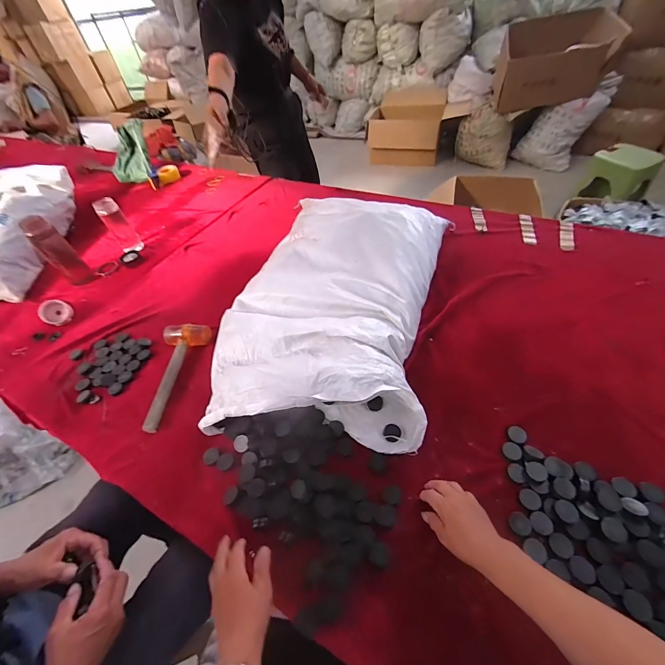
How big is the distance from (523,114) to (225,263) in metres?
2.388

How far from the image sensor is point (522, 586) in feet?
1.228

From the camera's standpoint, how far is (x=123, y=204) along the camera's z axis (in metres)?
1.382

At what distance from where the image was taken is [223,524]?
52.8 cm

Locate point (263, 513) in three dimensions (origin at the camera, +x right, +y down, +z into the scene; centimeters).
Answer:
(-11.8, 31.0, 53.1)

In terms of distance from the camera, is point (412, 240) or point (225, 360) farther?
point (412, 240)

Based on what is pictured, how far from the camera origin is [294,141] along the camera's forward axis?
1504 millimetres

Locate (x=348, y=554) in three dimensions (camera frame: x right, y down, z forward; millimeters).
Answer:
(26, 362, 504)

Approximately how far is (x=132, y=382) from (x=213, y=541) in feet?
1.484

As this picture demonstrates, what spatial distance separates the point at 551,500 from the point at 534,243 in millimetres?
766

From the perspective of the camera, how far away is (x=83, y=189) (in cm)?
149.2

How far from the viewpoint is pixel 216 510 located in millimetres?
544

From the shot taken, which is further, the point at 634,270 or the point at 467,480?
the point at 634,270

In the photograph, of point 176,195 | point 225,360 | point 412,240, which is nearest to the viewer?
point 225,360

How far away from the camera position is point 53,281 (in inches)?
42.61

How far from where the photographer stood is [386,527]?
20.52 inches

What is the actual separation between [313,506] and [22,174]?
1716 millimetres

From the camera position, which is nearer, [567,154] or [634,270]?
[634,270]

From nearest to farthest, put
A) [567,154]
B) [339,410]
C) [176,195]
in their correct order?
[339,410] → [176,195] → [567,154]

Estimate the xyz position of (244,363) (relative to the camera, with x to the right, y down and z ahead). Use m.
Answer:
(-0.198, 0.070, 0.700)

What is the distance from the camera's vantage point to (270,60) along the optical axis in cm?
119.7

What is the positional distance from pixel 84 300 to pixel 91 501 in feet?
1.994

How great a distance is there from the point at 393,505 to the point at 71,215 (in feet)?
5.321
